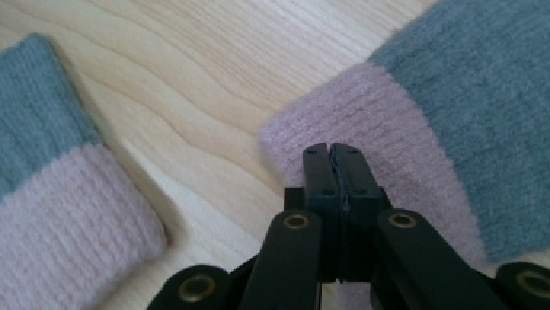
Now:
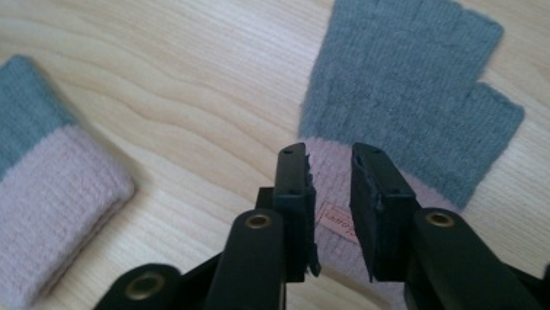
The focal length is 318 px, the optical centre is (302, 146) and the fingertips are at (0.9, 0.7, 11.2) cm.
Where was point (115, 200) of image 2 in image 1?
[141, 261]
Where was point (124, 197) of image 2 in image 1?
[153, 257]
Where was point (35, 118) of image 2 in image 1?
[48, 127]
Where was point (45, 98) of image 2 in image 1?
[64, 100]
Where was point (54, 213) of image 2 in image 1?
[58, 271]
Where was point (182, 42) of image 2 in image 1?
[249, 45]
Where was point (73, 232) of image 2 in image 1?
[81, 301]
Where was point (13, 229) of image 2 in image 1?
[4, 281]
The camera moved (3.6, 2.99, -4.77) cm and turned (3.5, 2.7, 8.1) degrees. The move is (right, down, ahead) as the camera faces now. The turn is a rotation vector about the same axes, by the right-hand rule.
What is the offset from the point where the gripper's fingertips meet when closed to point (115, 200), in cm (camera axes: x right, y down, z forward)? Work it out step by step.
Match in image 1: (141, 261)
Lens distortion: small
Corrected for the turn = (141, 261) rotated by (-3.5, -2.7, -8.1) degrees = (137, 311)
Shift in y = 311 - 200 = 111 px
Pixels from centre = 311 - 146 = 165 px
Depth = (focal length * move down - pixels from centre * move ahead) / shift = (318 * 2.99 - 165 * (-4.77)) / 111 = (950.82 - (-787.05)) / 111 = 1737.87 / 111 = 15.7 cm
Right of the camera = (x - centre x) * depth / focal length = (115 - 302) * 15.7 / 318 = -9.2 cm
Down from the camera = (y - centre y) * depth / focal length = (200 - 146) * 15.7 / 318 = 2.7 cm
Offset = (right, down, depth) - fingertips = (-9.2, 2.7, 15.7) - (0.9, 0.7, 11.2) = (-10.1, 2.0, 4.5) cm
If I closed now, would that point be between the fingertips? no
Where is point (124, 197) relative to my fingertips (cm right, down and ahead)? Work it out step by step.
Match in image 1: (153, 257)
Lens distortion: small
Corrected for the turn = (153, 257) rotated by (-3.5, -2.7, -8.1) degrees = (150, 304)
Shift in y = 304 - 197 = 107 px
Pixels from centre = 304 - 146 = 158 px
Depth = (focal length * move down - pixels from centre * move ahead) / shift = (318 * 2.99 - 158 * (-4.77)) / 107 = (950.82 - (-753.66)) / 107 = 1704.48 / 107 = 15.9 cm
Right of the camera = (x - centre x) * depth / focal length = (124 - 302) * 15.9 / 318 = -8.9 cm
Down from the camera = (y - centre y) * depth / focal length = (197 - 146) * 15.9 / 318 = 2.5 cm
Offset = (right, down, depth) - fingertips = (-8.9, 2.5, 15.9) - (0.9, 0.7, 11.2) = (-9.8, 1.8, 4.7) cm
If I closed now, would that point be between the fingertips? no
